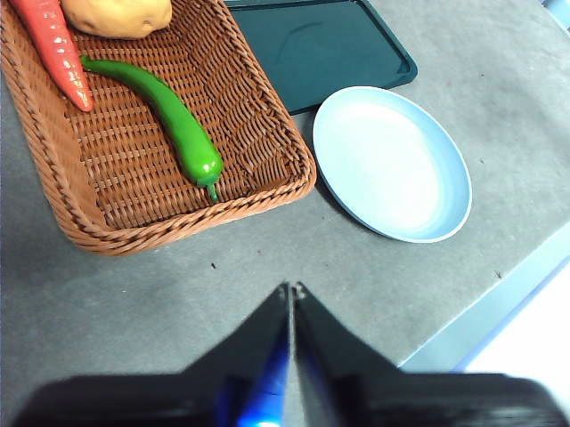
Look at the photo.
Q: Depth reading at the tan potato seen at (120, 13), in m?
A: about 0.354 m
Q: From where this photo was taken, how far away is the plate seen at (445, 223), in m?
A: about 0.438 m
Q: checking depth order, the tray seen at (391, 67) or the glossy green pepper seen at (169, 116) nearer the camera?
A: the glossy green pepper
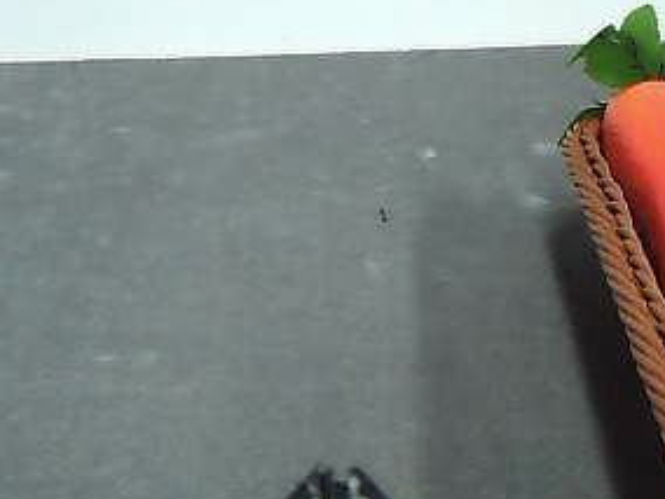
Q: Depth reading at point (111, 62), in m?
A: about 0.787 m
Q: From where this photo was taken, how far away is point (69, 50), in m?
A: about 0.792 m
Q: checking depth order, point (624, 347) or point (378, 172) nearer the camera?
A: point (624, 347)
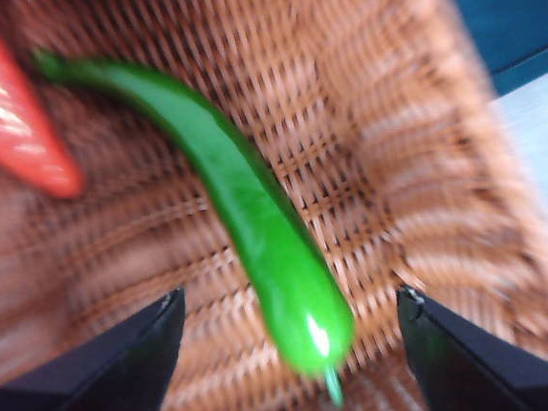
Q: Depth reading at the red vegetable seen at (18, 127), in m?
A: about 0.164 m
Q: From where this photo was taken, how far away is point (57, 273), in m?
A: about 0.182 m
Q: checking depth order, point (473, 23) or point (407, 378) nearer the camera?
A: point (407, 378)
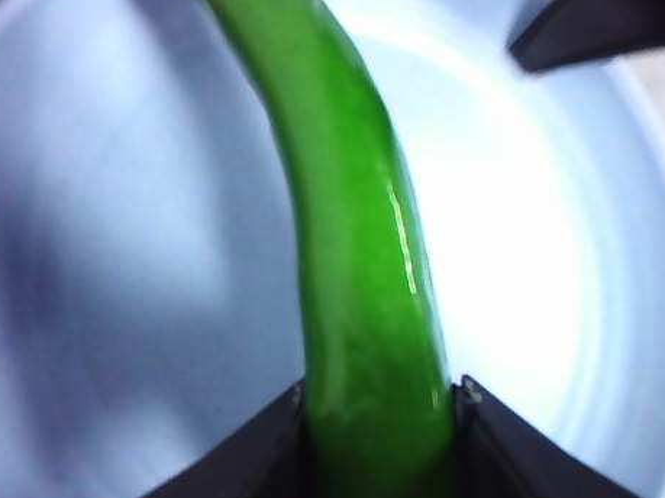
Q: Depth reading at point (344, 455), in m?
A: about 0.111 m
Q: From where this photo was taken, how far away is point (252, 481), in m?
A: about 0.091 m
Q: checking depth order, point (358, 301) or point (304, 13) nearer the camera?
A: point (358, 301)
